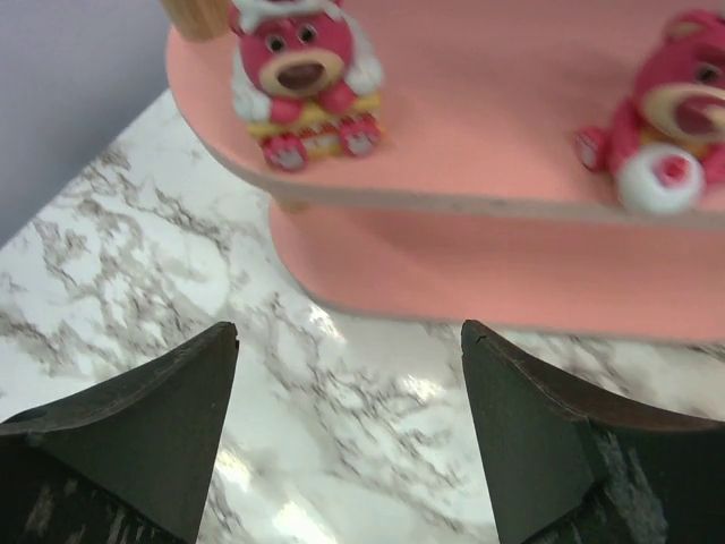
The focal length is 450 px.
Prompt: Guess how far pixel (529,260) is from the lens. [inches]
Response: 12.7

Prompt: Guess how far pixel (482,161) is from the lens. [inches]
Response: 6.5

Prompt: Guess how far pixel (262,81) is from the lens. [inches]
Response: 5.4

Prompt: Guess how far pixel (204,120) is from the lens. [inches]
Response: 7.3

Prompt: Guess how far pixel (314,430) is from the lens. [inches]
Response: 12.8

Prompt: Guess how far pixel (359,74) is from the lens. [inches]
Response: 5.6

